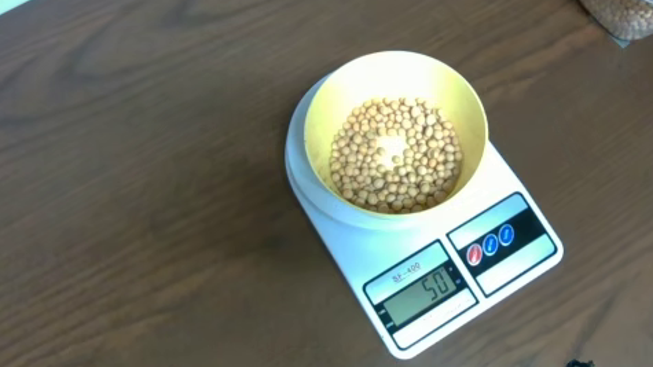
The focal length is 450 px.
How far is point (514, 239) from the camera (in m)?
0.33
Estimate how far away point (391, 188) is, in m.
0.31
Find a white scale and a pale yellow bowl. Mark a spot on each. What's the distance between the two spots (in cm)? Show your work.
White scale: pixel (429, 271), depth ≈ 32.6 cm
Pale yellow bowl: pixel (393, 73), depth ≈ 31.4 cm
Offset across the image ≈ 14.3 cm
Depth offset = 32.6 − 31.4 = 1.2 cm
Straight-line distance = √(offset across the image² + depth offset²) = √(14.3² + 1.2²) = 14.4 cm
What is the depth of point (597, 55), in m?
0.40
